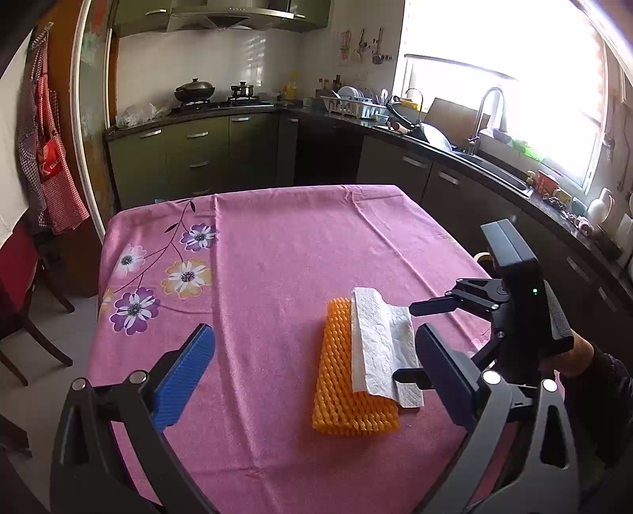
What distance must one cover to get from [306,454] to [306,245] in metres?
0.28

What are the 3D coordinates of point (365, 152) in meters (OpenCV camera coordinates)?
(0.256, -0.536, 1.117)

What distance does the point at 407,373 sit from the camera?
0.18m

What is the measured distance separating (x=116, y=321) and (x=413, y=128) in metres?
1.30

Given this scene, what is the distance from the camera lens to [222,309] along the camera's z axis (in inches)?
10.16

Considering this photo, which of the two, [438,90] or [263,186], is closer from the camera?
[438,90]

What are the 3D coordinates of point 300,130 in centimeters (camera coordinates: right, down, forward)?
(-9.4, -86.8, 148.3)

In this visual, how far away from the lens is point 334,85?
162.8 centimetres

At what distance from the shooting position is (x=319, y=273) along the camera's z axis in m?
0.32

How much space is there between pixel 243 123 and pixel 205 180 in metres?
0.51

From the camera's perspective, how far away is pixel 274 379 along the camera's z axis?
0.666 feet

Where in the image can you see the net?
(340, 380)

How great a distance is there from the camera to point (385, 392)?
0.545 feet

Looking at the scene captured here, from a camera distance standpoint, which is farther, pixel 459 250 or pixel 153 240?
pixel 459 250

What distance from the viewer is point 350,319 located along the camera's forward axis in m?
0.24

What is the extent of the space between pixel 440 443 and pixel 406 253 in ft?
0.95

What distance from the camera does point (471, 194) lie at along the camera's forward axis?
749mm
